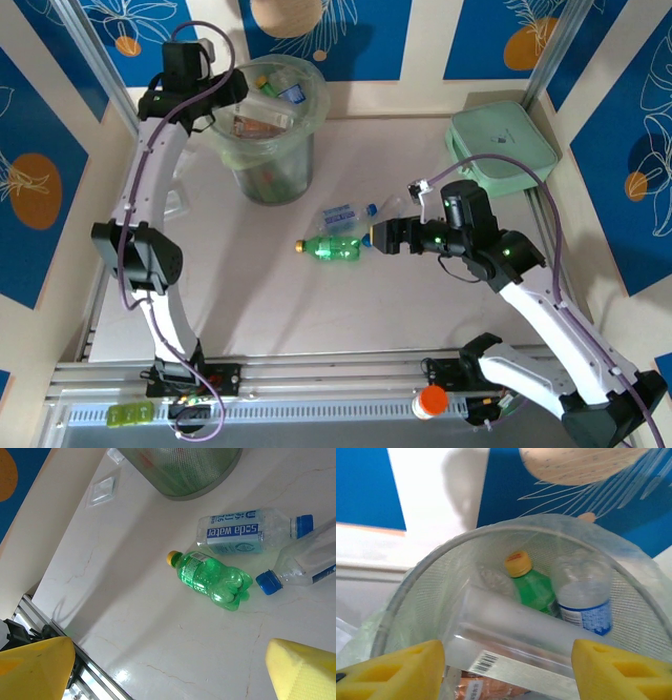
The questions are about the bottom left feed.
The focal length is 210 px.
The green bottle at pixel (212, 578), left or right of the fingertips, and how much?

right 6.3 cm

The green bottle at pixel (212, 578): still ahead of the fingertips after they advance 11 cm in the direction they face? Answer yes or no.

yes

